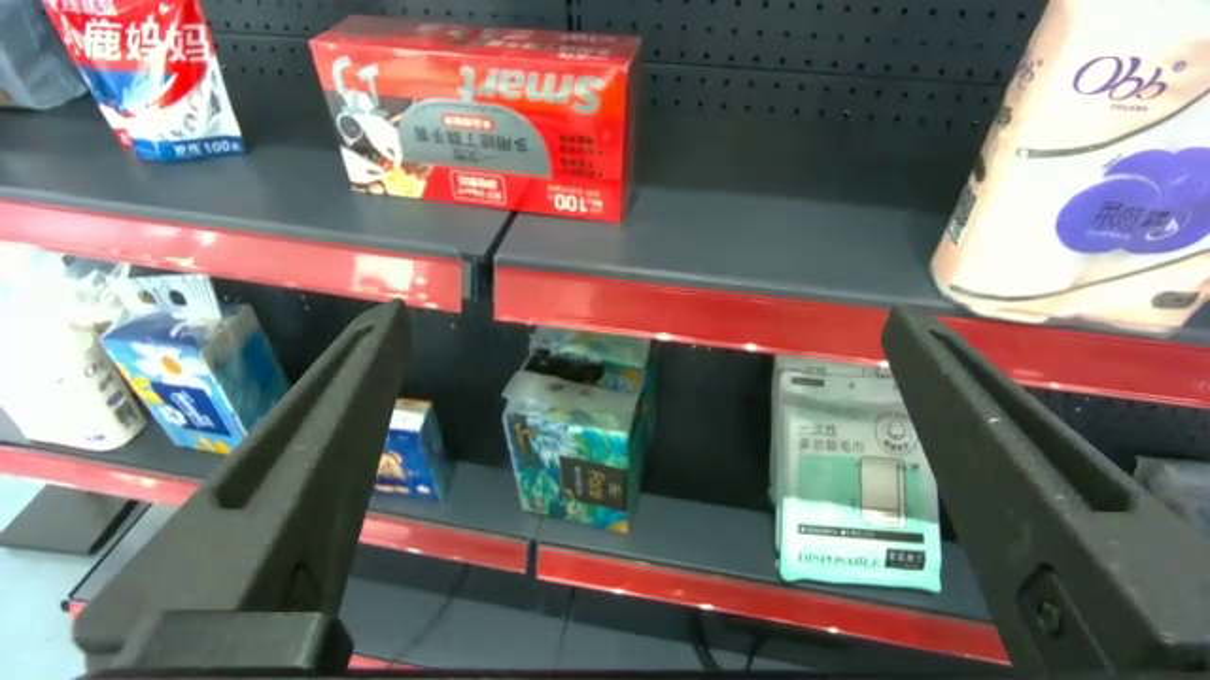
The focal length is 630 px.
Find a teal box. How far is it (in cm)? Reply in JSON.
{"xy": [199, 367], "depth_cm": 65.9}
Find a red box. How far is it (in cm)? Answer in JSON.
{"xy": [484, 112], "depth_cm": 44.8}
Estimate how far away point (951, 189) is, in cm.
53.1
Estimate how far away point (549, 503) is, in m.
0.703
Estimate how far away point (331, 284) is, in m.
0.468
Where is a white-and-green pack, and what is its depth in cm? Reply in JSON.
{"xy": [855, 484], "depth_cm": 68.7}
